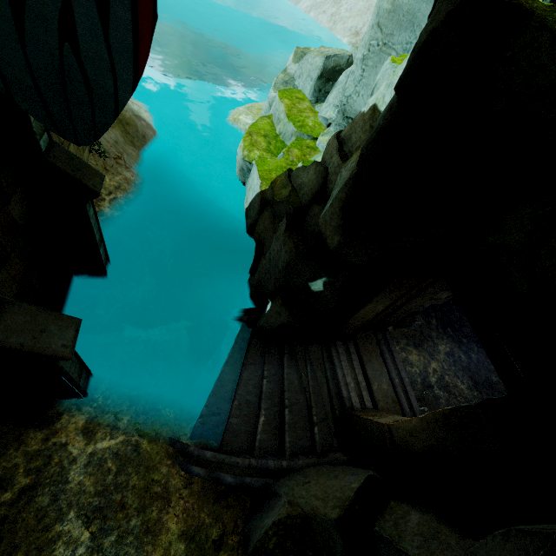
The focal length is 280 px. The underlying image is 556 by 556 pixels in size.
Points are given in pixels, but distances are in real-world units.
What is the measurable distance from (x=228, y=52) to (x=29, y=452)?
40.5m

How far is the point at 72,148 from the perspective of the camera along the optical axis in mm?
7980

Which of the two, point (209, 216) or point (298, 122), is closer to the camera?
point (298, 122)

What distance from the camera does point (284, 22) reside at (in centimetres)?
3681

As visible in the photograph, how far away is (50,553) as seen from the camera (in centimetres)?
456

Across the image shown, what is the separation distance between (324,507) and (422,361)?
4823mm

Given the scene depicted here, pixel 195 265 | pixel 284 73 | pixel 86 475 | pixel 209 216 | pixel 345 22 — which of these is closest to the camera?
pixel 86 475

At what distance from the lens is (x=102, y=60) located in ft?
7.04

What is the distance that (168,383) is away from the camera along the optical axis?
290 inches

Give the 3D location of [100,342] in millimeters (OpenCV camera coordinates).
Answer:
(-4798, 1748, 7508)

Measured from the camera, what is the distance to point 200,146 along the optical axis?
46.2 ft

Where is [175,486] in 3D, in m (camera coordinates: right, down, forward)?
(-2.10, 4.29, 5.73)

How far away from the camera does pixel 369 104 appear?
5645mm

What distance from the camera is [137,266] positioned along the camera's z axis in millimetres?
9094

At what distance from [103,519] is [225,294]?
614 centimetres

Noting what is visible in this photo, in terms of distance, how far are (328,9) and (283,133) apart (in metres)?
37.7

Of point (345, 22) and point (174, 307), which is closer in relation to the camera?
point (174, 307)

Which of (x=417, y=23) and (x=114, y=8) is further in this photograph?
(x=417, y=23)

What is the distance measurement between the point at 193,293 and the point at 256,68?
33.8 metres

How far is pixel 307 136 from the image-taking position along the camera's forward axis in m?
10.2

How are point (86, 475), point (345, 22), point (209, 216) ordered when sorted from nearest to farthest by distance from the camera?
1. point (86, 475)
2. point (209, 216)
3. point (345, 22)

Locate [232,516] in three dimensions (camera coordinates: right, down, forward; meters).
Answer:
(-0.90, 4.72, 5.50)

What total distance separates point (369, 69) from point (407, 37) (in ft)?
3.89
